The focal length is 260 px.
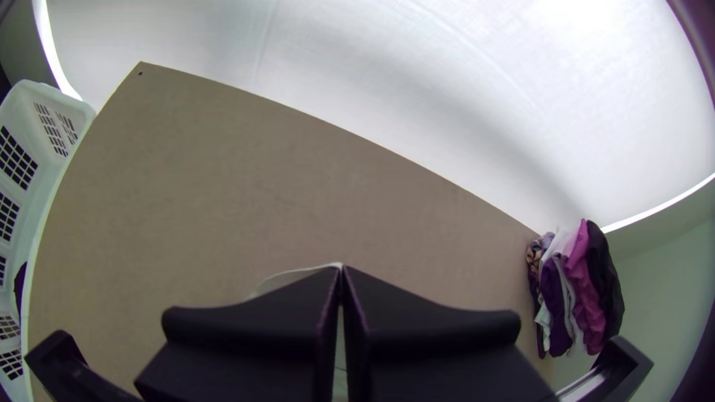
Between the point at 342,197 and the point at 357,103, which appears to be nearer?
the point at 342,197

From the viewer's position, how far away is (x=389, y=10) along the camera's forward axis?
0.850 ft

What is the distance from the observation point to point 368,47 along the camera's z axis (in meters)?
0.323

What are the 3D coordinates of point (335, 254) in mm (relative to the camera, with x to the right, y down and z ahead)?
(-5, 61, 318)

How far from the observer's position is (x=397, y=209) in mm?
380

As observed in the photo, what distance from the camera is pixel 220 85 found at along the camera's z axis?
1.067ft

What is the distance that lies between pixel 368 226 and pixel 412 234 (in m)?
0.077

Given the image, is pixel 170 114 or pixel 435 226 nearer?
pixel 170 114

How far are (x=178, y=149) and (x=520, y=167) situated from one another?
656 mm

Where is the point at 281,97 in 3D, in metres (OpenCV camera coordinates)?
(-0.106, -0.200, 0.437)

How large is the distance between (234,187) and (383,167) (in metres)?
0.225

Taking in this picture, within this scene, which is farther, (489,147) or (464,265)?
(489,147)

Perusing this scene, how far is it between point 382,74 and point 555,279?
0.562 meters

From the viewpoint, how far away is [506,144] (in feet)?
1.421

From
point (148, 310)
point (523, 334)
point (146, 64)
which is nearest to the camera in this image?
point (148, 310)

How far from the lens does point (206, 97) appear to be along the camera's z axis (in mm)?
311

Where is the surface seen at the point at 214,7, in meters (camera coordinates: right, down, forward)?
(-0.186, -0.294, 0.261)

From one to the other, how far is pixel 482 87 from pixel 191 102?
1.458ft

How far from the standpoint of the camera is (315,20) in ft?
0.954

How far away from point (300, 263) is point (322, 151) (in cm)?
16.0

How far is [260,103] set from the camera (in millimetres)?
344

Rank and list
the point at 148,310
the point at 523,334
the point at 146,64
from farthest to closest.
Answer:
the point at 523,334 > the point at 146,64 > the point at 148,310

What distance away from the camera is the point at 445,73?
334mm
